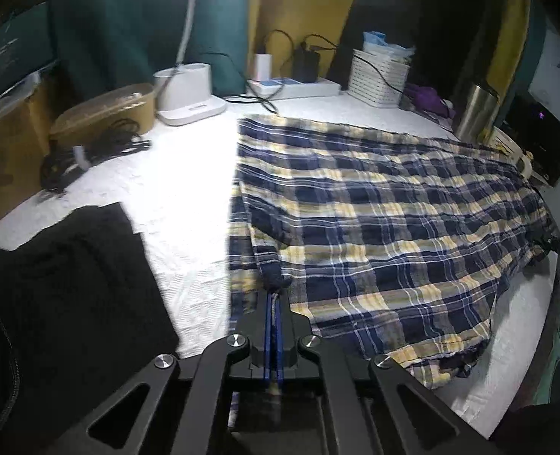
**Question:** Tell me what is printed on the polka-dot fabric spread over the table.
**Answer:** The fabric on the table has a plaid pattern, not polka dots.

**Question:** Give me the depth of the power strip near (293, 87).
**Answer:** 0.371 m.

**Question:** Find the distance between point (180, 184) and the power strip near (293, 87).
**Answer:** 0.301 m.

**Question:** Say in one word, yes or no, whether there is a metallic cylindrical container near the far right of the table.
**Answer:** Yes

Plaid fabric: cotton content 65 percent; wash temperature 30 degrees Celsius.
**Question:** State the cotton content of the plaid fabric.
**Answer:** The cotton content of the plaid fabric is 65 percent.

**Question:** Need depth of point (437, 362) from the camera.
**Answer:** 0.099 m.

**Question:** How far is point (175, 185) away from the point near (184, 183)?
**Answer:** 0.009 m.

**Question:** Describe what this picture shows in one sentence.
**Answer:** A dark blue and cream plaid garment or cloth is spread on a white table in front of a dark gripper, with cables, a white basket and other items around the table's edges.

